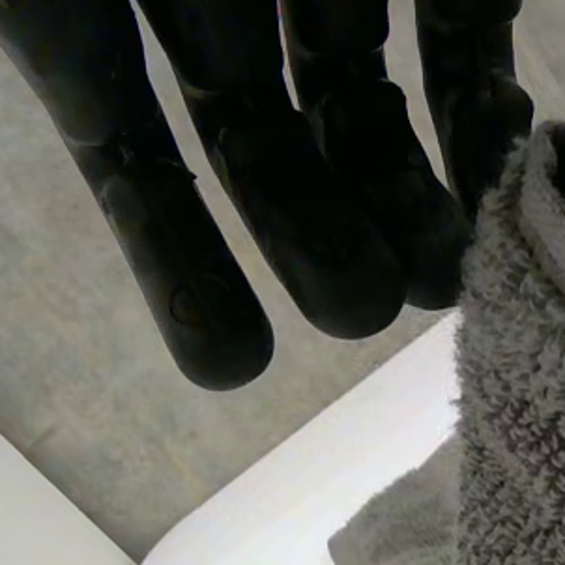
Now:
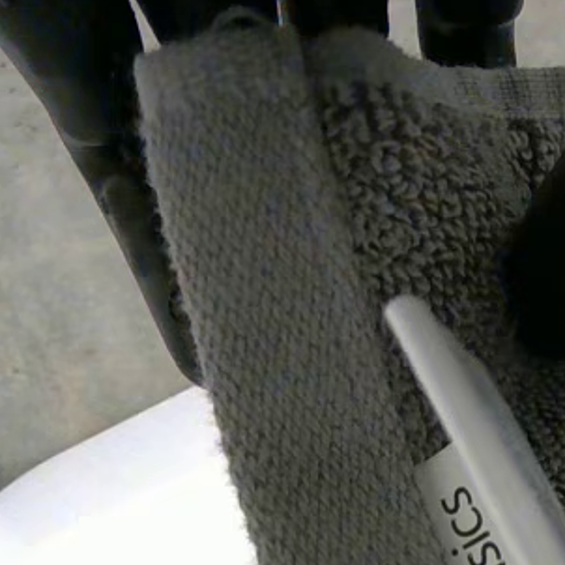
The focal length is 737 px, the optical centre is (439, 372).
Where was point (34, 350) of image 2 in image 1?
[152, 440]
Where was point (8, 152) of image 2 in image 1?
[107, 296]
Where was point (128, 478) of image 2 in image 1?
[242, 526]
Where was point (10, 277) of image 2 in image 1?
[125, 389]
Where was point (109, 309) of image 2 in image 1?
[202, 398]
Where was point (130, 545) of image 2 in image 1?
out of view
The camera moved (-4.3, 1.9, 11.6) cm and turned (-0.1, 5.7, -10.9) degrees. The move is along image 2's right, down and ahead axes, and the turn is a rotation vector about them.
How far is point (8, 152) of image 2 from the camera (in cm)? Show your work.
In image 1: (107, 296)
Lens distortion: small
With the camera's turn undone = (107, 296) rotated by (0.1, -5.7, 10.9) degrees = (37, 219)
Parallax in y = 219 − 152 = 67 px
Pixels from centre = 219 − 372 = -153 px
Depth = (focal length × move down − pixels from centre × move ahead) / parallax = (737 × 1.9 − (-153) × 11.6) / 67 = (1400.3 − (-1774.8)) / 67 = 3175.1 / 67 = 47.4 cm
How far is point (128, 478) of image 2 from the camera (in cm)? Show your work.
In image 1: (242, 526)
Lens distortion: small
With the camera's turn undone = (242, 526) rotated by (0.1, -5.7, 10.9) degrees = (135, 481)
Parallax in x = 135 − 128 = 7 px, too small to triangulate
Estimated depth ≈ 43.7 cm
